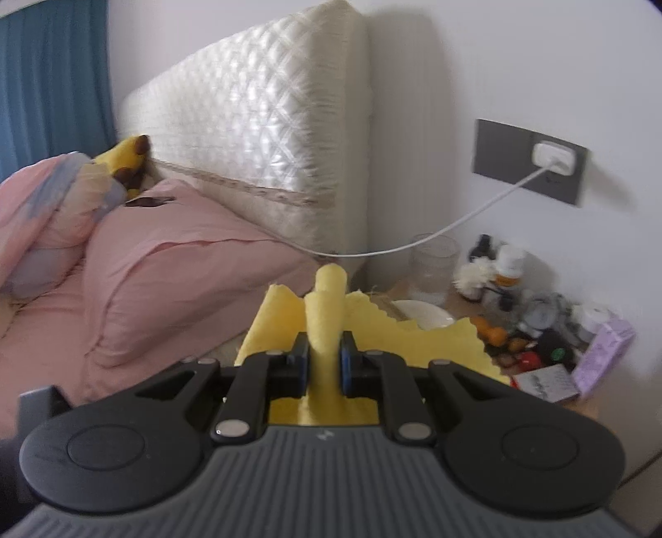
[request] The spot at pixel <121, 302> and the spot at pixel <211, 77>: distance in millimetres?
[reply] roughly 523mm
[request] So how much further back is the spot at pixel <211, 77> than the spot at pixel <189, 374>, then in millimetres?
[reply] roughly 504mm
[request] Which is the more distant of the spot at pixel <351, 357> and the spot at pixel <121, 302>?
[reply] the spot at pixel <121, 302>
[request] Tell me how far into the scene the spot at pixel <541, 370> sits, measured from the camera. Give it in millimetres.
[reply] roughly 321mm
[request] How far from the spot at pixel <541, 370> is the spot at pixel <546, 419> in millimetres?
[reply] roughly 372mm
